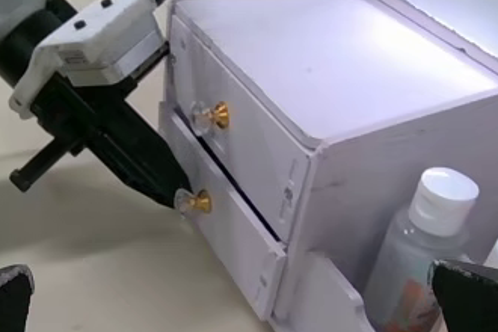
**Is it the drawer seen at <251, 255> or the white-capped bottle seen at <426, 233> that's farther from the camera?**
drawer

